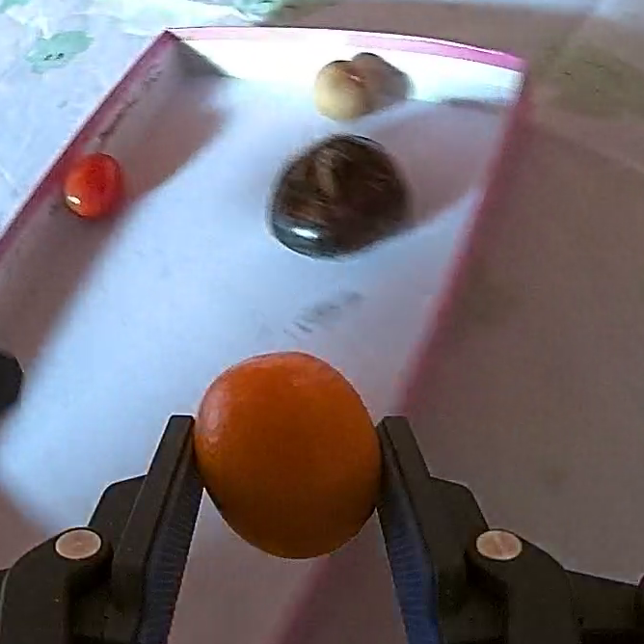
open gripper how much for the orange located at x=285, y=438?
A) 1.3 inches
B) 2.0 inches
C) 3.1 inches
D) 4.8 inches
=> A) 1.3 inches
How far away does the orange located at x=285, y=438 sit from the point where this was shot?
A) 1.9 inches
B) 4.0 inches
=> B) 4.0 inches
